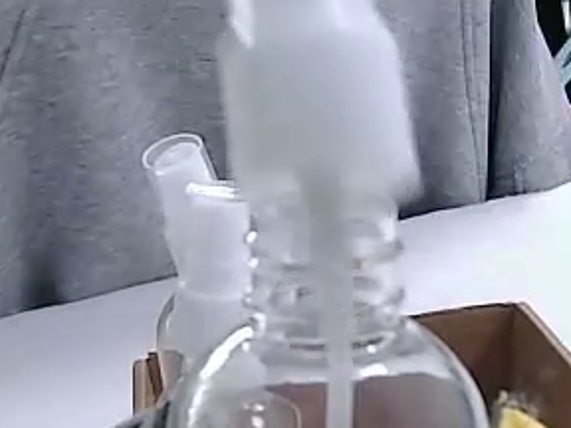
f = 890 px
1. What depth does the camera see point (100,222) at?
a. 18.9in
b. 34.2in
a
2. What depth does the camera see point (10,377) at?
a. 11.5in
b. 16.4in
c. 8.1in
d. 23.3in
b
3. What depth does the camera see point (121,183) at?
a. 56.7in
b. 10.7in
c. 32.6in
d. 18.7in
d
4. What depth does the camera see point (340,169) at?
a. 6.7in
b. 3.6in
b
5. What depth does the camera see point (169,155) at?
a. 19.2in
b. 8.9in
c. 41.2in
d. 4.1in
b
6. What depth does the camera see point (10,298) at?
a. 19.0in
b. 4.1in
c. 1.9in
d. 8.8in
a
